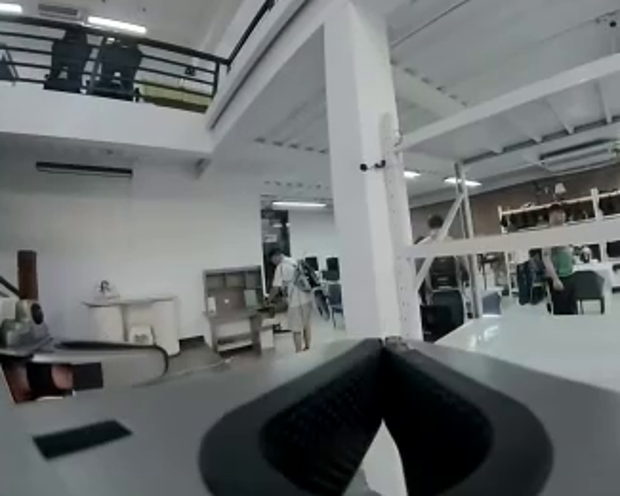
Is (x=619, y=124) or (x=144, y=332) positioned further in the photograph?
(x=144, y=332)

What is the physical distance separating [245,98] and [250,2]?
2750 mm

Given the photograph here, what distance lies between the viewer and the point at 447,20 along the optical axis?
4.439 feet

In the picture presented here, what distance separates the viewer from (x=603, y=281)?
7.891 ft

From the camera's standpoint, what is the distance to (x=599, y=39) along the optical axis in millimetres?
1112

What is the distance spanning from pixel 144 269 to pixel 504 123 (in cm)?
439.5

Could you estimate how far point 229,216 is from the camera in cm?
452.0

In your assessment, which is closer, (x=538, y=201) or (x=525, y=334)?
(x=525, y=334)

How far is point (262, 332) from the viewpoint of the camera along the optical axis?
435.5 cm

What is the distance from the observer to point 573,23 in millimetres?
1077

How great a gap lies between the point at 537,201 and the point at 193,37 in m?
7.456

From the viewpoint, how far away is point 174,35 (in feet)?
16.525

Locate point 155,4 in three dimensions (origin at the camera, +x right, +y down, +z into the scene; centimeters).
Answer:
(-339.6, -456.4, 445.2)

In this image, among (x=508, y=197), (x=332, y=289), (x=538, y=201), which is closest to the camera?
(x=538, y=201)

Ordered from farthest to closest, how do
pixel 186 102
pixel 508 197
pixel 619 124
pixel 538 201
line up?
pixel 508 197 > pixel 538 201 > pixel 186 102 > pixel 619 124

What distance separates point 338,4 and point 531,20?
1.376 m

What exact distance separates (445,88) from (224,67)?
9.294 feet

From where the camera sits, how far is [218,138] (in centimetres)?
288.4

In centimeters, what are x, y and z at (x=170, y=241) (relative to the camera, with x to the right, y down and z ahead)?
(-198.1, -5.6, 412.0)

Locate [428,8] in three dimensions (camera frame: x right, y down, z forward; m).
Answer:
(0.654, -1.456, 1.283)

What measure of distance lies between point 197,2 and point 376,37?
18.492 feet

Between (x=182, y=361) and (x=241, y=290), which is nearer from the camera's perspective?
(x=182, y=361)

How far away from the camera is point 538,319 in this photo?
1.097m
